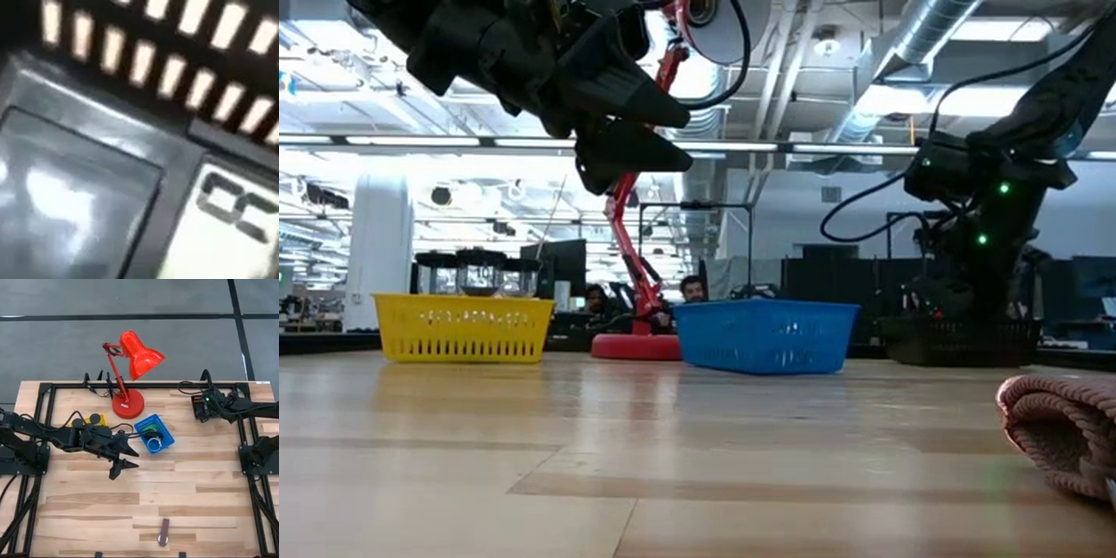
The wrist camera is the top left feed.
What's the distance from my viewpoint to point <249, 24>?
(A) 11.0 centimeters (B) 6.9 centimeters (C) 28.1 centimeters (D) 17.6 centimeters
(A) 11.0 centimeters
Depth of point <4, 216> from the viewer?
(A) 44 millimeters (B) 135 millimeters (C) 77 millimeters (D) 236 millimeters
(B) 135 millimeters
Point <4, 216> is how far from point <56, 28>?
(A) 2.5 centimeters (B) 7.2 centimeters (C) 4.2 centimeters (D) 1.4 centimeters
(C) 4.2 centimeters
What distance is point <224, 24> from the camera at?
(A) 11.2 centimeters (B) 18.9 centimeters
(A) 11.2 centimeters
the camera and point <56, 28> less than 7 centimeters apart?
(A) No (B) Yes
(A) No
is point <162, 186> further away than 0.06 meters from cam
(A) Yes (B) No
(A) Yes
